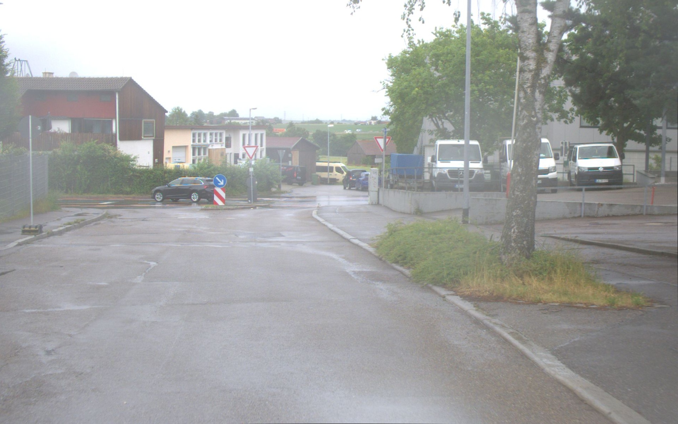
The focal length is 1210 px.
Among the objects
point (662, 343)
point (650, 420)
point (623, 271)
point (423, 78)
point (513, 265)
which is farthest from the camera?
point (423, 78)

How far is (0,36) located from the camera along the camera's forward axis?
145 ft

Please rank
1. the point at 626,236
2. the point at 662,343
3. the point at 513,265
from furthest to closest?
the point at 626,236 → the point at 513,265 → the point at 662,343

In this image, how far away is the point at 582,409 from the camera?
8.14 metres

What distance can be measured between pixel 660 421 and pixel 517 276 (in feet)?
24.7

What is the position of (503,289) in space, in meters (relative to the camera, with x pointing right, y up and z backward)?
(2.04, -1.00, -14.86)

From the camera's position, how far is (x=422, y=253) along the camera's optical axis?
19.3 meters

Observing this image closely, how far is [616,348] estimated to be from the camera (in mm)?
10351

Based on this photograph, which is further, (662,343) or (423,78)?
(423,78)

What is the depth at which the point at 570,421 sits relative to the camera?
773 centimetres

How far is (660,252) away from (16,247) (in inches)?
513

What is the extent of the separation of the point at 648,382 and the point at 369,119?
158ft

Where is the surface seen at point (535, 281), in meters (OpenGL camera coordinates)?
(2.44, -0.90, -14.87)

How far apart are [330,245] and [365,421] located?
17627mm

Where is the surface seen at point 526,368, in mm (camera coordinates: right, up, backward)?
(1551, -1305, -9902)

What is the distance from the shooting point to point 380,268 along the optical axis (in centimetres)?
1992

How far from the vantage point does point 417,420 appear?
304 inches

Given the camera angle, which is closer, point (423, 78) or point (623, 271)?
point (623, 271)

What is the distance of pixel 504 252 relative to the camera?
15.9 meters

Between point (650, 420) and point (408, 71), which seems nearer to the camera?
point (650, 420)

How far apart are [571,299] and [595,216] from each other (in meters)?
18.3

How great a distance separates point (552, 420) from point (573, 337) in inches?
138

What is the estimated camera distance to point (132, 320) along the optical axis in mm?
12704
